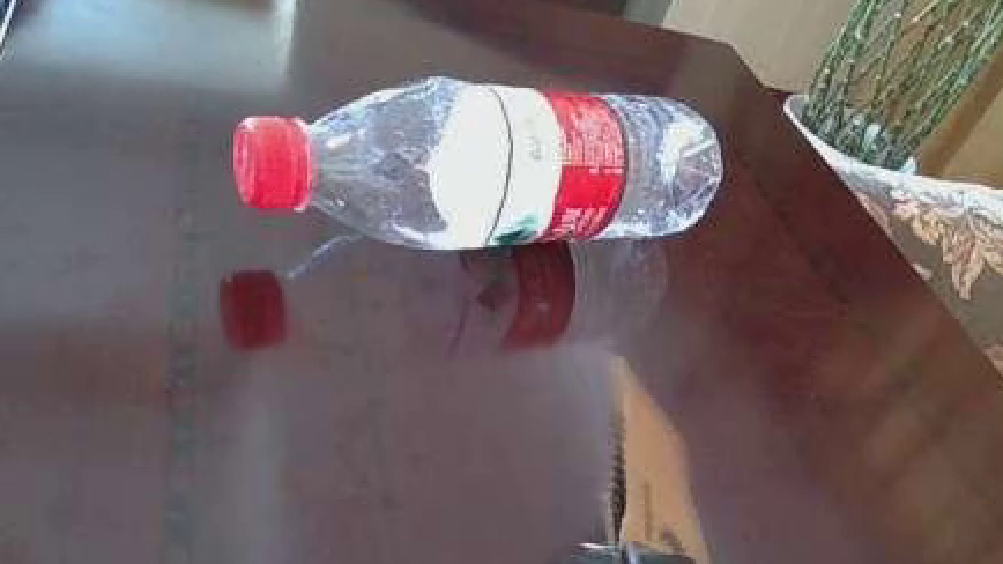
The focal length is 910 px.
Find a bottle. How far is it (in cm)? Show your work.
Position in the image: (479, 165)
Endpoints: (478, 84), (478, 248)
Span in pixels = 248 - 84 = 164 px
True span ≈ 6.2 cm
Depth = focal length * true span / span in pixels = 910 * 6.2 / 164 = 34.4 cm
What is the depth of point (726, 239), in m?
0.457
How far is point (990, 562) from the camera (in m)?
0.339
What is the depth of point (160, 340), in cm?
29.1
